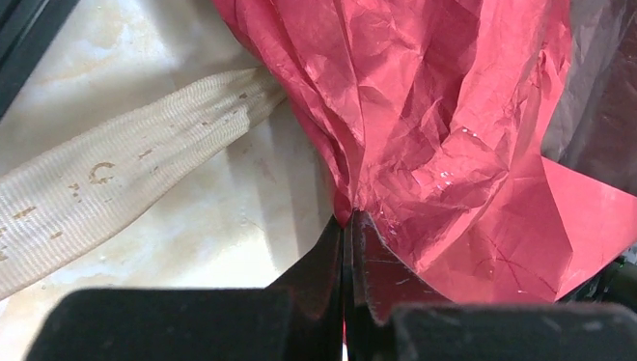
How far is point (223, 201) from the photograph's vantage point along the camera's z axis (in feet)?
0.475

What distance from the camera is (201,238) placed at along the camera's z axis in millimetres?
145

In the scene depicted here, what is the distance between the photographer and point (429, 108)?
6.27 inches

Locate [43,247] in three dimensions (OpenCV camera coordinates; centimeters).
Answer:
(-6.7, 1.6, 10.7)

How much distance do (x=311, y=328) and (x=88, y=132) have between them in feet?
0.286

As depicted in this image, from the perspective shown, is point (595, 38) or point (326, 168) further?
point (595, 38)

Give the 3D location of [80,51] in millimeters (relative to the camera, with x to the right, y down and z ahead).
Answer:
(-59, -32, 107)

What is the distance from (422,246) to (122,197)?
0.367 ft

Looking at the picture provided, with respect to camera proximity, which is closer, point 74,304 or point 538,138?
point 74,304

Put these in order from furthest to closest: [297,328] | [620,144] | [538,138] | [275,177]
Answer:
1. [620,144]
2. [538,138]
3. [275,177]
4. [297,328]

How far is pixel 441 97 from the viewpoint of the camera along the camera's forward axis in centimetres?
16.0

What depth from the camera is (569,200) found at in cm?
23.4

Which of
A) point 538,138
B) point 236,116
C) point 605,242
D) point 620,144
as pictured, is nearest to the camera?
point 236,116

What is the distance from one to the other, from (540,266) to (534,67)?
4.25 inches

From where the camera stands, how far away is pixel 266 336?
33 mm

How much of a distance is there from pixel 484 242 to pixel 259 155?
134 millimetres

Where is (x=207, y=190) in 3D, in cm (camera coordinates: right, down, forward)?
(-3.6, 0.3, 14.0)

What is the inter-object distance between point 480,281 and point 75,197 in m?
0.183

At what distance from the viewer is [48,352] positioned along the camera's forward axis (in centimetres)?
3.4

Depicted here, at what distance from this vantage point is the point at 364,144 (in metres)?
0.138

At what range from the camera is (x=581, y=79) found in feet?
0.832

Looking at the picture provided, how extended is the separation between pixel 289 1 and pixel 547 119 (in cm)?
16.3

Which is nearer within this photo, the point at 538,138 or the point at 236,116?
the point at 236,116
